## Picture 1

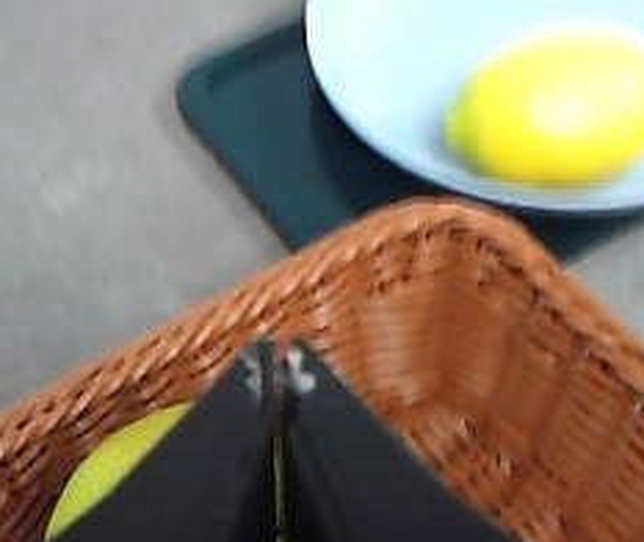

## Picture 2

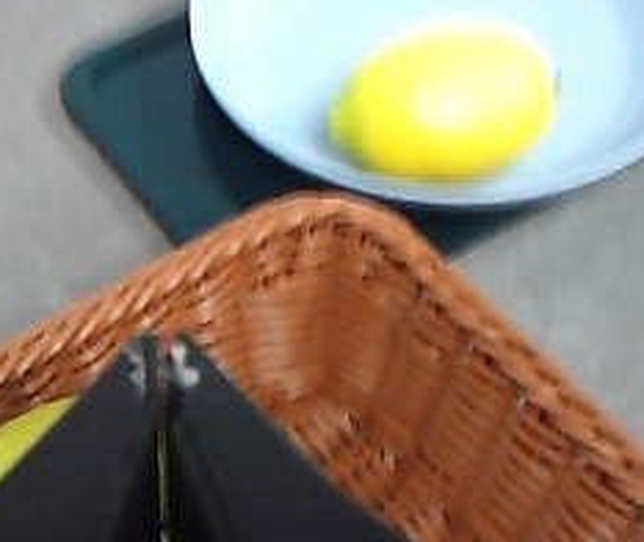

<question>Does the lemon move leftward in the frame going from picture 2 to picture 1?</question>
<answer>No</answer>
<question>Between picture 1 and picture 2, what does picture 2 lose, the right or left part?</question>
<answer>Left</answer>
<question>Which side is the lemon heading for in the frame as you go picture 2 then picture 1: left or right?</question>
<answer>Right</answer>
